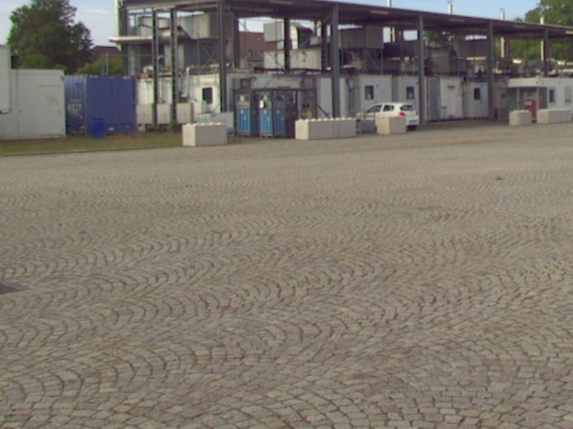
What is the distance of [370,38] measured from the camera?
163 ft

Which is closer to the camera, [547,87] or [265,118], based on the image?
[265,118]

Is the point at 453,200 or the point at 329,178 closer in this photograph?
the point at 453,200

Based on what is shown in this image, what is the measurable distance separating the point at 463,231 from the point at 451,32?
1960 inches

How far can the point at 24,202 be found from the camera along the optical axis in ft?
50.3

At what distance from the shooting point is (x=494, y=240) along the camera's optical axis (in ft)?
31.2

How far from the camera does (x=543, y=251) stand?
8664 mm

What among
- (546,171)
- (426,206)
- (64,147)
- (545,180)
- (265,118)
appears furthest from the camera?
(265,118)

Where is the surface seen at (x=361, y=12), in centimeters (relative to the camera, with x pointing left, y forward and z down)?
(-446, 4920, -1175)

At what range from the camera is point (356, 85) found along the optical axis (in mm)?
49666

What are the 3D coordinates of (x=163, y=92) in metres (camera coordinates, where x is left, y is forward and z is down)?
(6.39, 43.84, -6.19)

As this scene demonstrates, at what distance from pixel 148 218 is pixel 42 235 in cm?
180

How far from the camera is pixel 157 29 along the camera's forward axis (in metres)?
43.4

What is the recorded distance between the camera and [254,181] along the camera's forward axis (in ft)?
55.7

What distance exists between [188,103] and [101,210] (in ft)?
94.9

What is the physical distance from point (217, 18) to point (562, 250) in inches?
1281

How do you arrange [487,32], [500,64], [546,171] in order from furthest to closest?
[500,64], [487,32], [546,171]

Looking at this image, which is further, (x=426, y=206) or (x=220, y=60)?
(x=220, y=60)

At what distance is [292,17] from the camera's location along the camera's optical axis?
46.7 m

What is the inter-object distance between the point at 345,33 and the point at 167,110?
1364 centimetres

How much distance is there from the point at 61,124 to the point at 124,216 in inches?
965

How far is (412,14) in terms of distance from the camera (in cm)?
4934

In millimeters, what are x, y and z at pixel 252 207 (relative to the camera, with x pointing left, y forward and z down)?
(527, 13470, -125)
